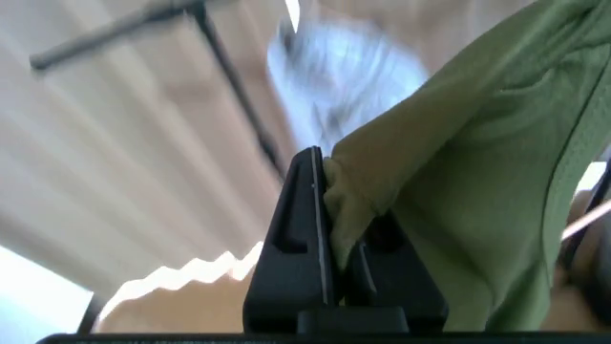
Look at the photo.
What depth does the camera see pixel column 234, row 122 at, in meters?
0.856

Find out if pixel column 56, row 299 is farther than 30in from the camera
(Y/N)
Y

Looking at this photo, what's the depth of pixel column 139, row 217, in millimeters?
1132

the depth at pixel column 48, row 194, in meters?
1.022

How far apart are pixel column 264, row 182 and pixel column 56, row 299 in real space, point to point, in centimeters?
113.5

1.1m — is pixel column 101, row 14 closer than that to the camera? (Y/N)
Y

